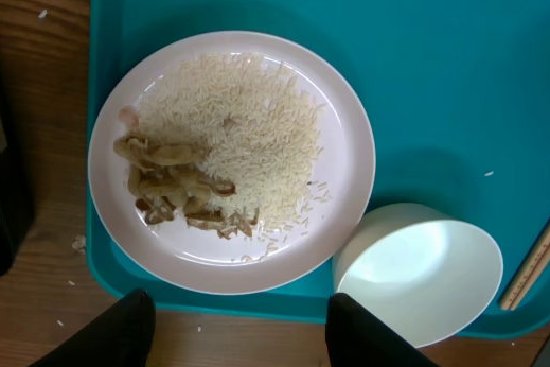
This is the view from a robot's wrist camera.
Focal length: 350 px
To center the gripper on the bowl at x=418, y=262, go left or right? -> right
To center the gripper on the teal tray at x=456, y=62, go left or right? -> right
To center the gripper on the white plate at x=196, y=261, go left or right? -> left
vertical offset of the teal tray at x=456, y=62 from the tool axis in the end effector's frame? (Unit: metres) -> up by 0.05 metres
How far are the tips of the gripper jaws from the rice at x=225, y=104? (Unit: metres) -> about 0.14 metres
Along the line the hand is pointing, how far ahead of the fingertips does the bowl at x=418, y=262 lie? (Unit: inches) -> about 6 inches
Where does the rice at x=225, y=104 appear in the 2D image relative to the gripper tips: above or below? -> above
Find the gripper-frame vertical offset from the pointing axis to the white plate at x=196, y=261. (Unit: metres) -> down by 0.10 metres
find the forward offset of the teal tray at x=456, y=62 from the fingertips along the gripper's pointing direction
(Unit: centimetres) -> about 16 centimetres
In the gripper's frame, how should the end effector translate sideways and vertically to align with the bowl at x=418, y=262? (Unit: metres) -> right by 0.15 metres / down by 0.11 metres
